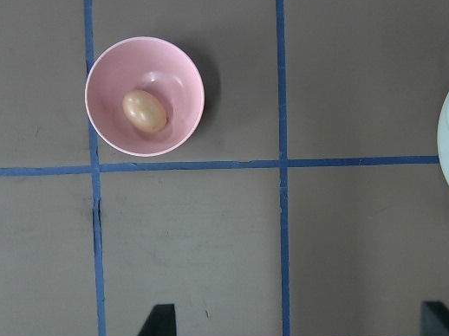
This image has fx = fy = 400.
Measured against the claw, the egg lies left.
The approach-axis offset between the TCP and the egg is 33.0 cm.
